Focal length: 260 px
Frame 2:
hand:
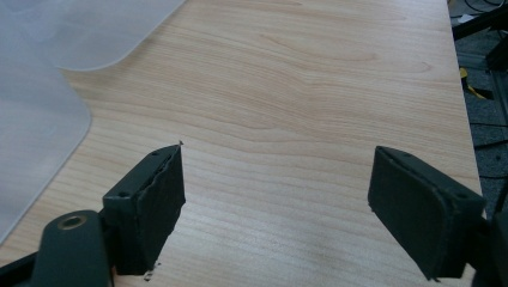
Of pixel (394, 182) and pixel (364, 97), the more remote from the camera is pixel (364, 97).
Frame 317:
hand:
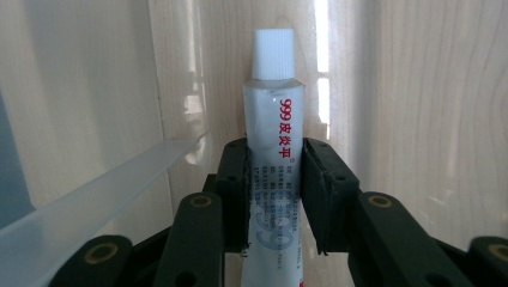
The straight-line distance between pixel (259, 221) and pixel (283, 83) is 0.05 m.
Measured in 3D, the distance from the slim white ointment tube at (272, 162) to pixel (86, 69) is 0.09 m.
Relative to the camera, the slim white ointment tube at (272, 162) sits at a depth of 0.09 m.
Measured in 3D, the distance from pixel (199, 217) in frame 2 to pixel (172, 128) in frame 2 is 0.07 m.
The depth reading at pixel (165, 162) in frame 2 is 0.08 m.
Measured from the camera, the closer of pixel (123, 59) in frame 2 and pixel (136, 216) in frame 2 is pixel (136, 216) in frame 2.
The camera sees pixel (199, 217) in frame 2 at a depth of 0.15 m.
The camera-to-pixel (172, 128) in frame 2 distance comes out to 0.18 m.
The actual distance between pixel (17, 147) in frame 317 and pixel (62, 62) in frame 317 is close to 0.05 m.
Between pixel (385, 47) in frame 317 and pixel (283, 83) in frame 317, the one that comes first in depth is pixel (283, 83) in frame 317.
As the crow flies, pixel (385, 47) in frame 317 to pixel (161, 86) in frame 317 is 0.10 m.
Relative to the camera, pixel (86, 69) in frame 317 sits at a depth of 0.12 m.
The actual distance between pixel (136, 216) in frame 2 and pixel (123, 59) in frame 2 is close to 0.20 m.
